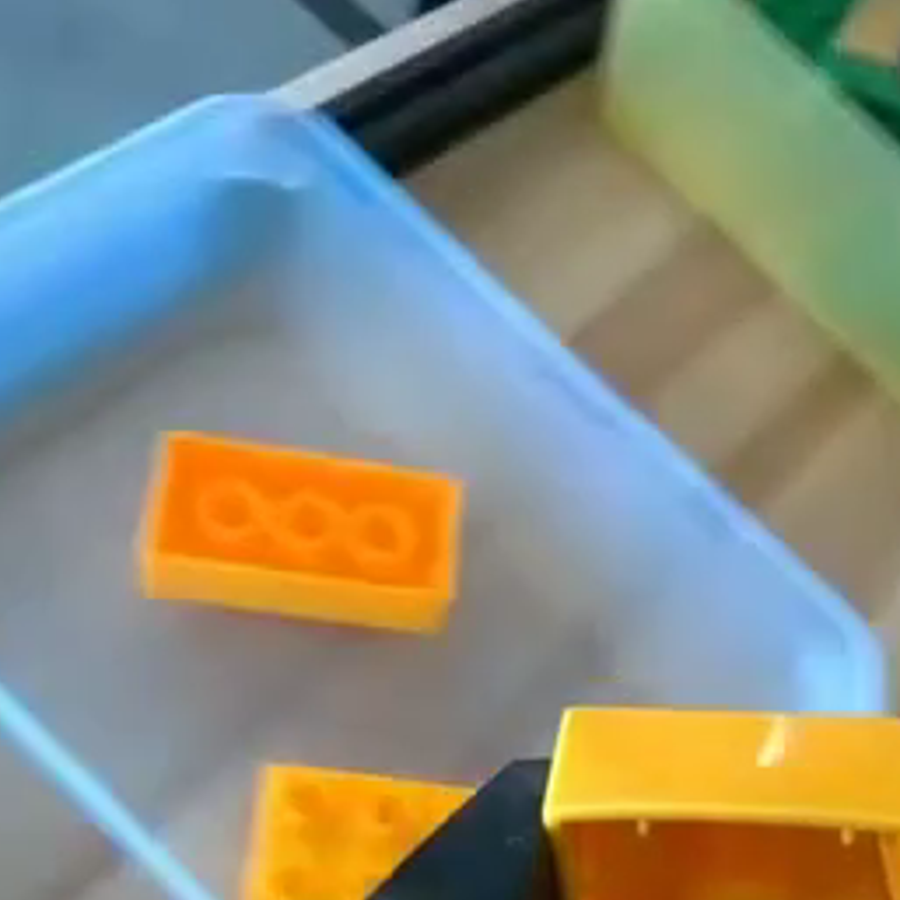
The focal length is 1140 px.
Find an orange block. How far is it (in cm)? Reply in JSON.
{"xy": [285, 530], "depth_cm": 24.5}
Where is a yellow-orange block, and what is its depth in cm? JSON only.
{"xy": [751, 824], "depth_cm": 8.4}
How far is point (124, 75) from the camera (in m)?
1.355
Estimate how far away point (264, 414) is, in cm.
27.6
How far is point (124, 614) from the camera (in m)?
0.247
